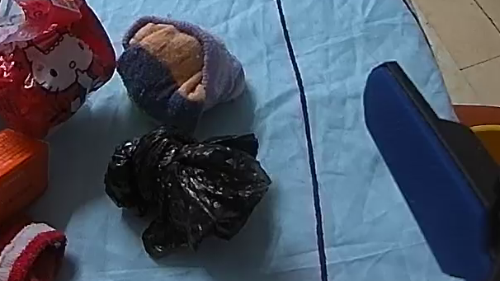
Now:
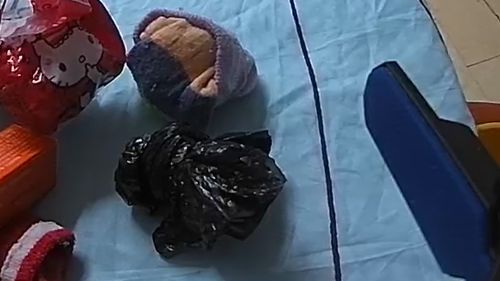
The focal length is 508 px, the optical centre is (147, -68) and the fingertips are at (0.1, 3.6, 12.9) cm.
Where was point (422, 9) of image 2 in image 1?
[408, 14]
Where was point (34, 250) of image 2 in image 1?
[26, 251]
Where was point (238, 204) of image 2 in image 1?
[223, 205]
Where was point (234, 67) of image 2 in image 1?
[222, 72]
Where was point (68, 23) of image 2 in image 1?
[58, 30]
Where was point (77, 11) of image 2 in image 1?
[67, 18]
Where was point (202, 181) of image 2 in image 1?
[189, 182]
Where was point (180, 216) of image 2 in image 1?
[168, 217]
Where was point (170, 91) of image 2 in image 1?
[158, 95]
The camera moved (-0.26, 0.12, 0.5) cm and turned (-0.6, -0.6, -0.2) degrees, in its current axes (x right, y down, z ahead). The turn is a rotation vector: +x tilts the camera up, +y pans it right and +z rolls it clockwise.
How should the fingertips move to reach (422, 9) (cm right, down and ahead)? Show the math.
Same point in image 1: (408, 14)
Lens distortion: too large to triangulate
Estimated depth: about 25.0 cm
Right of the camera: about 15.2 cm
Down from the camera: about 4.3 cm
Offset = (right, down, depth) - fingertips = (15.2, 4.3, 25.0) - (0.1, 3.6, 12.9) = (15.1, 0.7, 12.1) cm
Would closing now pinch that exact spot? no
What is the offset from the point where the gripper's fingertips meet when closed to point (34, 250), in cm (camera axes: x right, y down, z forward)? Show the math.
Same point in image 1: (26, 251)
Lens distortion: too large to triangulate
Estimated depth: about 14.8 cm
Right of the camera: about -3.9 cm
Down from the camera: about 11.1 cm
Offset = (right, down, depth) - fingertips = (-3.9, 11.1, 14.8) - (0.1, 3.6, 12.9) = (-4.0, 7.5, 1.9) cm
Would closing now pinch that exact spot? no
